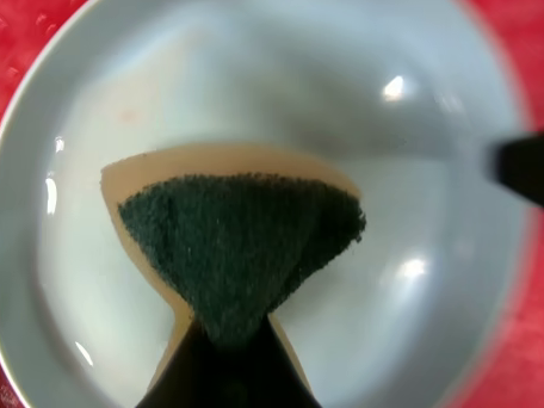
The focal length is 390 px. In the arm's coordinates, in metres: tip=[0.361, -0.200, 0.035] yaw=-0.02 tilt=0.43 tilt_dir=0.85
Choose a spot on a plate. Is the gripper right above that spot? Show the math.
Plate: at (342, 69)
Spot straight below the gripper: (197, 278)
Offset right in the image ~ 0.053 m
Offset up in the image ~ 0.073 m
Image right, in the arm's axes = (cos(yaw), sin(yaw)) = (cos(-0.02), sin(-0.02)) = (1.000, -0.020)
Image up, in the arm's axes = (-sin(yaw), cos(yaw)) = (0.020, 1.000)
Move = offset right * image right + offset up * image up = 0.053 * (1.000, -0.020) + 0.073 * (0.020, 1.000) = (0.054, 0.072) m
Goal = tip + move = (0.361, -0.200) + (0.054, 0.072) = (0.415, -0.128) m
Length of the move = sqrt(0.054**2 + 0.072**2) = 0.090 m
Lined up (within 0.02 m)? 0.090 >= 0.02, so no
